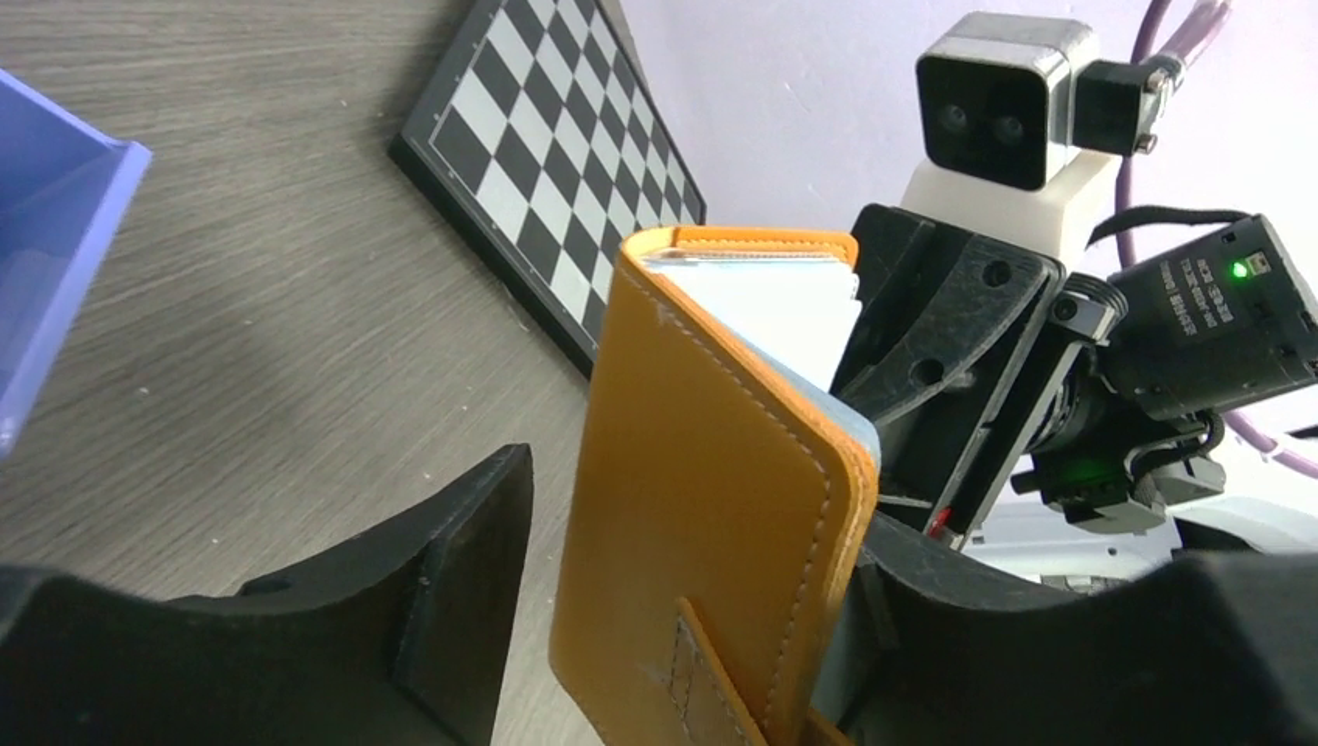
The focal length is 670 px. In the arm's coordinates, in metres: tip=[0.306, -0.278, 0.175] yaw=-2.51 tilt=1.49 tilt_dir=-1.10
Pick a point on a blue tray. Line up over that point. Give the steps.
Blue tray: at (70, 171)
Where the gripper would land: (207, 550)
Gap right in the picture ~ -0.089 m
Gap up in the picture ~ 0.059 m
Picture right, in the arm's axes = (cos(yaw), sin(yaw)) = (cos(-2.51), sin(-2.51)) = (-0.807, -0.590)
Picture up, in the arm's axes = (-sin(yaw), cos(yaw)) = (0.590, -0.807)
Move = gap right * picture right + gap up * picture up = -0.089 * (-0.807, -0.590) + 0.059 * (0.590, -0.807) = (0.107, 0.005) m
New position = tip + move = (0.306, -0.278) + (0.107, 0.005) = (0.413, -0.273) m
Distance to move = sqrt(0.107**2 + 0.005**2) = 0.107 m
Lined up to begin with (within 0.02 m)? 0.107 >= 0.02, so no
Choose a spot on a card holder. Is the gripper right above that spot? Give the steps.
Card holder: at (725, 493)
Where the gripper would land: (207, 550)
Gap right in the picture ~ -0.040 m, ignoring height (the point only appears right of the landing spot because of the viewpoint)
Gap up in the picture ~ -0.026 m, ignoring height (the point only appears above the landing spot because of the viewpoint)
Picture right, in the arm's axes = (cos(yaw), sin(yaw)) = (cos(-2.51), sin(-2.51)) = (-0.807, -0.590)
Picture up, in the arm's axes = (-sin(yaw), cos(yaw)) = (0.590, -0.807)
Move = gap right * picture right + gap up * picture up = -0.040 * (-0.807, -0.590) + (-0.026) * (0.590, -0.807) = (0.017, 0.045) m
New position = tip + move = (0.306, -0.278) + (0.017, 0.045) = (0.323, -0.233) m
Distance to move = sqrt(0.017**2 + 0.045**2) = 0.048 m
Lined up (within 0.02 m)? 0.048 >= 0.02, so no
